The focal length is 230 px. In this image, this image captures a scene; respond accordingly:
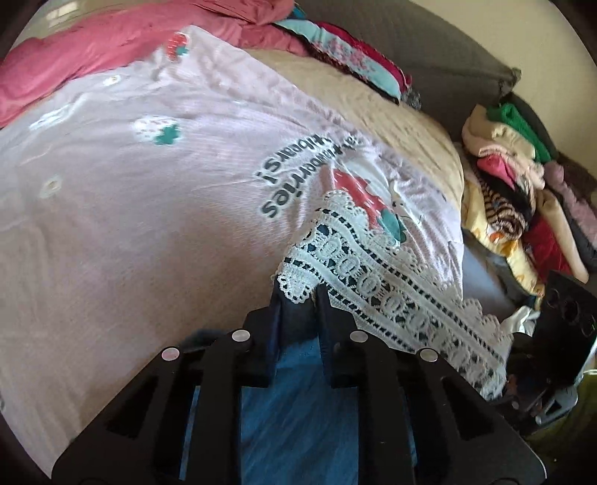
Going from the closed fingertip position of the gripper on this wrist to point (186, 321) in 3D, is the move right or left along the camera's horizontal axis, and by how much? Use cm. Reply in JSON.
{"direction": "left", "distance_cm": 7.5}

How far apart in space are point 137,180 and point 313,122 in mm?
268

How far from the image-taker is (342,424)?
115 millimetres

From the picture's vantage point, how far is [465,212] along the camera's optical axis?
627 millimetres

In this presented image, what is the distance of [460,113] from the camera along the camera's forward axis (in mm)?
880

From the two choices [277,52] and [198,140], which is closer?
[198,140]

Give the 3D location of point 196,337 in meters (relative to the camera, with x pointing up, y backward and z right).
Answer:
(-0.065, -0.130, -0.066)

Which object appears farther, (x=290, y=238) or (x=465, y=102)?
(x=465, y=102)

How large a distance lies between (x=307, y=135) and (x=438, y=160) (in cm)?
38.8

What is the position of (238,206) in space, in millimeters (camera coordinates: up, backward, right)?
(28, -202, -54)

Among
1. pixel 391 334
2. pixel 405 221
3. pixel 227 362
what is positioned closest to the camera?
pixel 227 362

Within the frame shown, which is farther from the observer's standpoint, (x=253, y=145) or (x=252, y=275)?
(x=253, y=145)

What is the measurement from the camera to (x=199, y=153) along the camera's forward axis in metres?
0.22

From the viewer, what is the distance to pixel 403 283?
4.71 inches

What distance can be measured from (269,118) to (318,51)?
0.77 m

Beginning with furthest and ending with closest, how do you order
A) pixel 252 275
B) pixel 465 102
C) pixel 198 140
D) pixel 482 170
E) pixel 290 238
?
pixel 465 102, pixel 482 170, pixel 198 140, pixel 290 238, pixel 252 275

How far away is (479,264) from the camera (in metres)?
0.68

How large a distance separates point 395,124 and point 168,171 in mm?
566

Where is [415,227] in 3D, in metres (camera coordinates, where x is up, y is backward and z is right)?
(0.013, -0.251, 0.141)

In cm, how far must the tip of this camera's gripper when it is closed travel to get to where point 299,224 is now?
9.2

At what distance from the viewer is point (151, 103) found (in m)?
0.24

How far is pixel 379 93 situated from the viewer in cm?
71.4

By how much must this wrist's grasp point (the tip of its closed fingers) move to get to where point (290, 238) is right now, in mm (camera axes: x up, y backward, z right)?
(34, -70, -7)

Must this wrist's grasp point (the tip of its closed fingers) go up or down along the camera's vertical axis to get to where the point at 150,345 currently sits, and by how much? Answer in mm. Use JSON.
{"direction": "down", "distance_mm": 36}

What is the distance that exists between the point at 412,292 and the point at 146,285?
175 mm

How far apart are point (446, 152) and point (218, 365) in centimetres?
75.4

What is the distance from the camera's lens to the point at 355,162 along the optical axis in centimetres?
31.3
